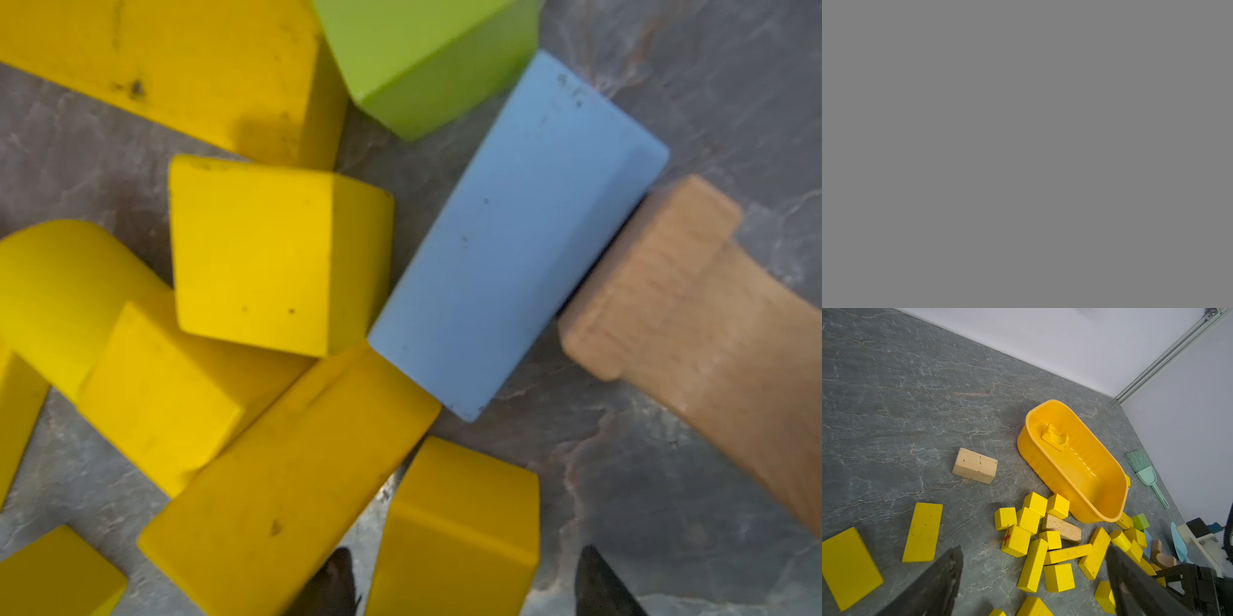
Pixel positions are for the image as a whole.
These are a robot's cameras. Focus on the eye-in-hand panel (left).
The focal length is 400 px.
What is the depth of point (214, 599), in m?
0.074
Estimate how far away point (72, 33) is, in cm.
8.1
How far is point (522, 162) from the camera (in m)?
0.072
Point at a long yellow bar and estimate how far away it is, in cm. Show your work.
Location: (283, 494)
Edge pixels: (237, 437), (347, 531)
Apparent size = sqrt((347 - 237)^2 + (531 - 437)^2) = 145 px
True size: about 2.9 cm
Depth = focal length * true size / apparent size = 400 * 2.9 / 145 = 8.0 cm
